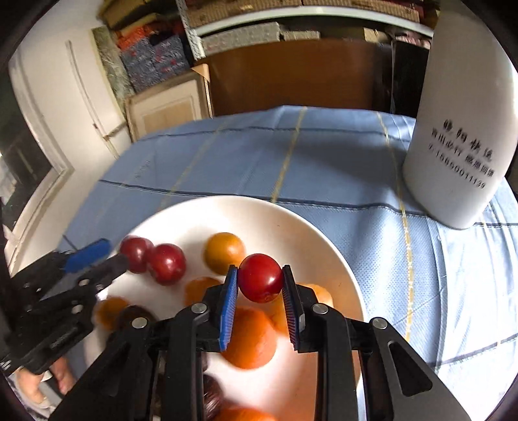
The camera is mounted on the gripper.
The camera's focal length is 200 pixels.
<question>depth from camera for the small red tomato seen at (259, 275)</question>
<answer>In this image, the depth of the small red tomato seen at (259, 275) is roughly 11.1 centimeters.</answer>
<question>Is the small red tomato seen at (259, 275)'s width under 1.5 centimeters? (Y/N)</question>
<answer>N.</answer>
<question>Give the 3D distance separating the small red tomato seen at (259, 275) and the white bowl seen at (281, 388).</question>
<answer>The Euclidean distance from the small red tomato seen at (259, 275) to the white bowl seen at (281, 388) measures 9.4 centimeters.</answer>
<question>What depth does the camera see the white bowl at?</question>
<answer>In this image, the depth of the white bowl is roughly 10.8 centimeters.</answer>
